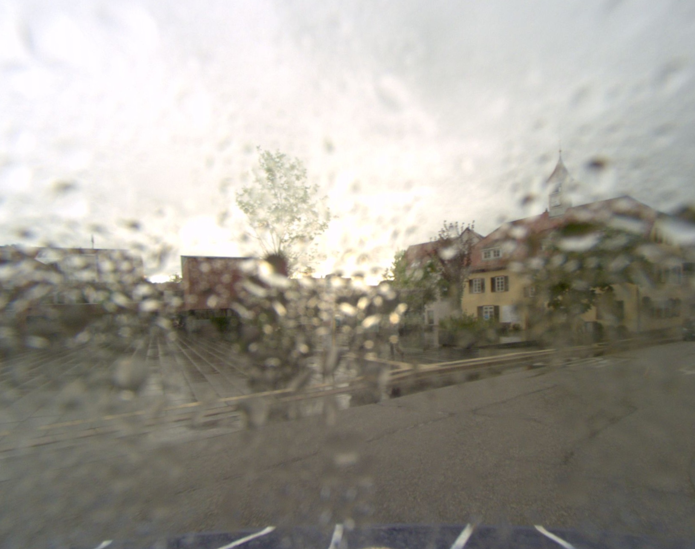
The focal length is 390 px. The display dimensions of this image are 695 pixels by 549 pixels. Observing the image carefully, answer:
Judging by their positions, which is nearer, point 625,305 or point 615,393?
point 615,393

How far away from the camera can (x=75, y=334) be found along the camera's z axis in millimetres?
43098

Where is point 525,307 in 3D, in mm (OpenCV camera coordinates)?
(17401, 3420, 38425)

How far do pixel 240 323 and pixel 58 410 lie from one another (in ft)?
141

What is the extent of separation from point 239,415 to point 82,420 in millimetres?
2838

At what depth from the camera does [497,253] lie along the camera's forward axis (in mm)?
42263

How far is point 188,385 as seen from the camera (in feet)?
33.0

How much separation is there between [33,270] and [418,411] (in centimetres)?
5785

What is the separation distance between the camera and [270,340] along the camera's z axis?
12650 mm

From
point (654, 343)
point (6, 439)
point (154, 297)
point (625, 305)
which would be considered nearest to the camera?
point (6, 439)

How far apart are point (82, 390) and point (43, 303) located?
52.1 meters

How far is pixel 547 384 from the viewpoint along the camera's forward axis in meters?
10.8

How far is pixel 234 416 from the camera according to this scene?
7.11m

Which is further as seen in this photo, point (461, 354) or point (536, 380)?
point (461, 354)

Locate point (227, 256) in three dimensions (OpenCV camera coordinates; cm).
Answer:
(-1992, -267, 6448)

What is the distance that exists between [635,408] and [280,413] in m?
6.98

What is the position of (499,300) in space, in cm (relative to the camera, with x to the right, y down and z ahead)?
(1569, 290, 4066)

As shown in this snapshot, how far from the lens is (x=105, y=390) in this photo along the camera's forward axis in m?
9.42

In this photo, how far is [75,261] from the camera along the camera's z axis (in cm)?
6094

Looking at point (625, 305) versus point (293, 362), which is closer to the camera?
point (293, 362)

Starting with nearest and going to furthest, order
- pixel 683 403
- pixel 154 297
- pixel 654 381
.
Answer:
pixel 683 403 → pixel 654 381 → pixel 154 297

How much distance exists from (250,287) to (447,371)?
142ft

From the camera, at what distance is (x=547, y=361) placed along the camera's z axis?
16803 mm
